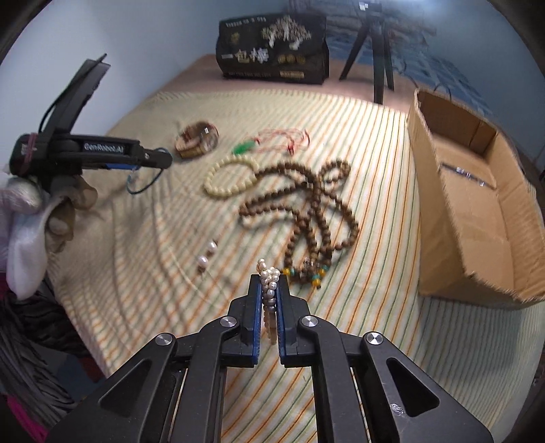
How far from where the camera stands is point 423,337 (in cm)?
11.7

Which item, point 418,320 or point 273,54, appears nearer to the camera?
point 418,320

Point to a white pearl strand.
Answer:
(269, 278)

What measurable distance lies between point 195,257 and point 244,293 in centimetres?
5.8

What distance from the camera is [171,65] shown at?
0.446 metres

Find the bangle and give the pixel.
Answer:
(131, 189)

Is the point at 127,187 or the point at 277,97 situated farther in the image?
the point at 277,97

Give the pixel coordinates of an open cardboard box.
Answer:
(477, 204)

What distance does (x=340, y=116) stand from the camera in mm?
255

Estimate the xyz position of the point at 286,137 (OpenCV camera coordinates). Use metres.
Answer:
(0.023, -0.110, 0.243)

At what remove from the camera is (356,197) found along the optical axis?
0.188 meters

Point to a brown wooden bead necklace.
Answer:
[307, 204]

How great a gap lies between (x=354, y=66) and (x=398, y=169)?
15.28 inches

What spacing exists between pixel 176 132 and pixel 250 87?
0.175 meters

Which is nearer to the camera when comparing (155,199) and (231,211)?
(231,211)

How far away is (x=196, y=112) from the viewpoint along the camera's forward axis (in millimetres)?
317

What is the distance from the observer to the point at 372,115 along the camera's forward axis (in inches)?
9.93

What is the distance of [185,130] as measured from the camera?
261 mm

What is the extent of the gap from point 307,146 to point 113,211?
0.271 meters

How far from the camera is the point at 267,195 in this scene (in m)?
0.198

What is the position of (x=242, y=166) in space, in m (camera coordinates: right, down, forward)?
(-0.029, -0.068, 0.229)
